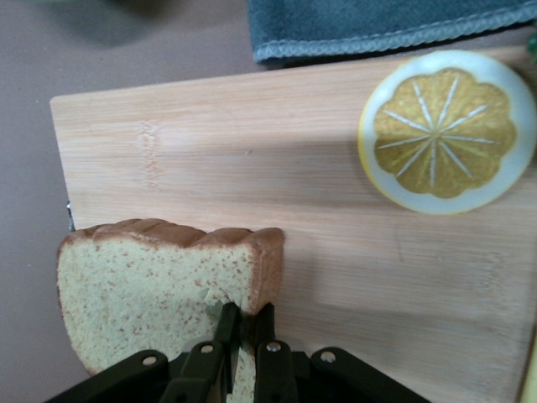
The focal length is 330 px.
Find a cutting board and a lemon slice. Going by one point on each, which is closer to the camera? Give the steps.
Cutting board: at (425, 295), depth ≈ 13.7 cm
Lemon slice: at (448, 130), depth ≈ 11.7 cm
Depths: 11.7 < 13.7
Closer: lemon slice
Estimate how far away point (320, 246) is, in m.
0.15
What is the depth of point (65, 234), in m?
0.23
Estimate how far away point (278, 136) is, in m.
0.14
